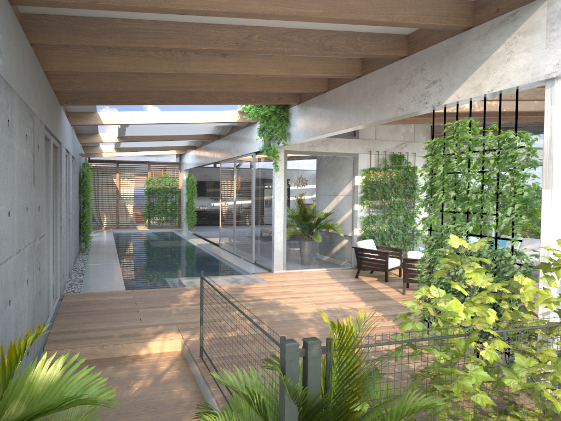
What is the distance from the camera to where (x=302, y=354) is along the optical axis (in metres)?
2.70

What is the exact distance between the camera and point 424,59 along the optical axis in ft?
18.3

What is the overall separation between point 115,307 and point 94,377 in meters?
5.11

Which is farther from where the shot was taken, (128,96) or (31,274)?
(128,96)

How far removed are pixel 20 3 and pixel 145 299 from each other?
5.16 meters

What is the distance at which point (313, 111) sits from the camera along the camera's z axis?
8.53 m

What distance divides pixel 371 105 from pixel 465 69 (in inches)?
73.2

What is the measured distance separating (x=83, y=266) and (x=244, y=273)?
12.1 ft

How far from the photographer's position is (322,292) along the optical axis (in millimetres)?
8496

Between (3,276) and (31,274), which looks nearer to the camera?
(3,276)

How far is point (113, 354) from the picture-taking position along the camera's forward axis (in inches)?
219

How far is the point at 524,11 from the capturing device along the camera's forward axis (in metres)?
4.24

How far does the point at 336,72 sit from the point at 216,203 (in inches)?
754

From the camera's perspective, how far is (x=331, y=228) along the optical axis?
433 inches

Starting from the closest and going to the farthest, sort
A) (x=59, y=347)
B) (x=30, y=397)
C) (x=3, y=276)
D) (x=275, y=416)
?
(x=30, y=397) → (x=275, y=416) → (x=3, y=276) → (x=59, y=347)

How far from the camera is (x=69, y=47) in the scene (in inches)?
186

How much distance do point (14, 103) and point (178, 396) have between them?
9.45 feet

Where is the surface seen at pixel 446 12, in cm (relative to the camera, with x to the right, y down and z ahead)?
(162, -193, 474)

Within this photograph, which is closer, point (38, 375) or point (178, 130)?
point (38, 375)

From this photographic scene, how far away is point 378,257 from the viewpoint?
9651 mm

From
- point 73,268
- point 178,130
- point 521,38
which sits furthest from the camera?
point 178,130

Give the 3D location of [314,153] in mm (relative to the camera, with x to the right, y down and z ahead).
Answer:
(745, -1254, 10745)

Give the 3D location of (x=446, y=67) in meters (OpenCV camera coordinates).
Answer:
(1.78, -1.54, 5.21)
